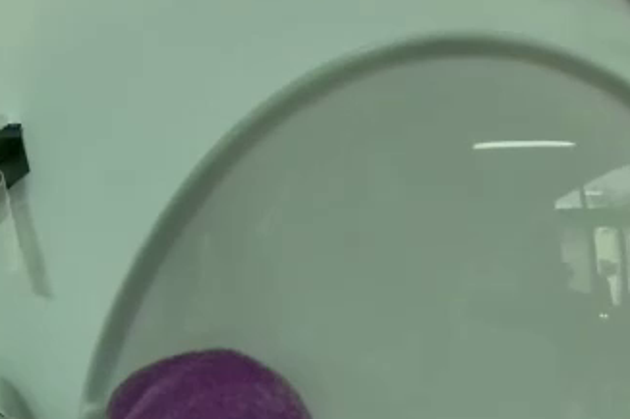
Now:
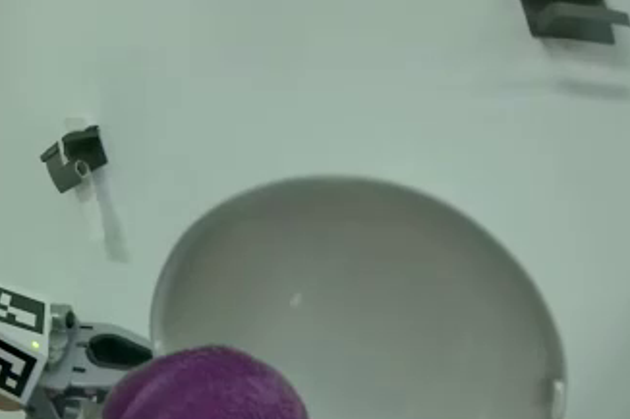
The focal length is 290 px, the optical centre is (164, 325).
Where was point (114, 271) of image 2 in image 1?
[41, 310]
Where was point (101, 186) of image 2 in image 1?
[21, 201]
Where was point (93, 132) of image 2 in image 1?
[15, 132]
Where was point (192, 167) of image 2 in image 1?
[125, 170]
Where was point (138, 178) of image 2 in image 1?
[61, 191]
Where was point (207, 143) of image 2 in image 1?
[146, 134]
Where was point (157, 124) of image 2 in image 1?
[84, 113]
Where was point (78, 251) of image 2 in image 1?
[4, 286]
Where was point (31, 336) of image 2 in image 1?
out of view
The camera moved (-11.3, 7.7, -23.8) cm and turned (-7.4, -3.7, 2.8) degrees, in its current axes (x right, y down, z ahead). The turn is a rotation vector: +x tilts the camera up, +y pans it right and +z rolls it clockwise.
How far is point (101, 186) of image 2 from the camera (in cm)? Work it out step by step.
Same point in image 1: (21, 201)
Lens distortion: too large to triangulate
Estimated depth ≈ 83.4 cm
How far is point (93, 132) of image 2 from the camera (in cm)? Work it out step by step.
Same point in image 1: (15, 132)
Lens distortion: too large to triangulate
Estimated depth ≈ 71.7 cm
